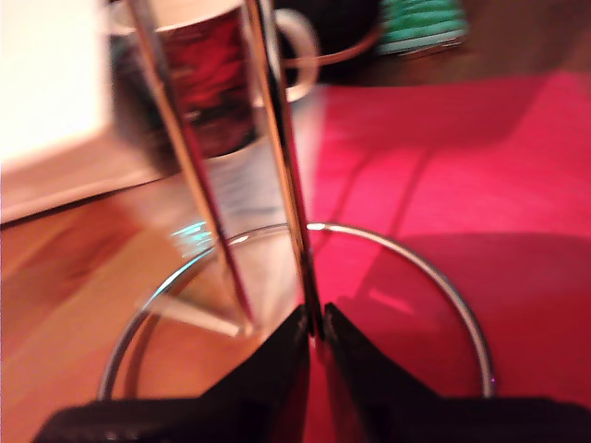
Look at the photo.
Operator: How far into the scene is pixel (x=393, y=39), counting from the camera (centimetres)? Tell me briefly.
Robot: Seen from the camera, pixel (x=393, y=39) lies at a depth of 30.4 cm.
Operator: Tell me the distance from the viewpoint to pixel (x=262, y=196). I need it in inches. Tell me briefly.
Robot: The range from the camera to pixel (x=262, y=196) is 8.8 in.
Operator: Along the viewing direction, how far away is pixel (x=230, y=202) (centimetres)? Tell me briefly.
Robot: The camera is separated from pixel (x=230, y=202) by 22.5 cm.
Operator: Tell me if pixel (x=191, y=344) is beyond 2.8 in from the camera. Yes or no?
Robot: Yes.
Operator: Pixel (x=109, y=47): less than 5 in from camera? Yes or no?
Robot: No.
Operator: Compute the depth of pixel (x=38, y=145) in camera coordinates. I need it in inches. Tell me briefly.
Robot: The camera is separated from pixel (x=38, y=145) by 7.3 in.
